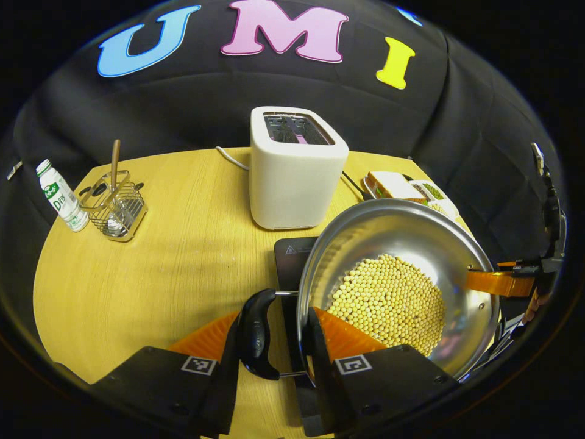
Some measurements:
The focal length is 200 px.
Operator: Estimate how far from the lens the surface at x=406, y=302 is. [metres]
Robot: 0.190
Operator: What is the distance between the surface at x=226, y=153 and the white toaster at pixel x=295, y=167, measured point to point, in metres?
Robot: 0.340
Operator: How far from the surface at x=288, y=180 is the surface at x=409, y=249, in metres?
Robot: 0.195
Operator: Answer this for the image: the surface at x=358, y=303 closer to the camera than the steel pot at pixel x=422, y=244? Answer yes or no.
Robot: Yes.
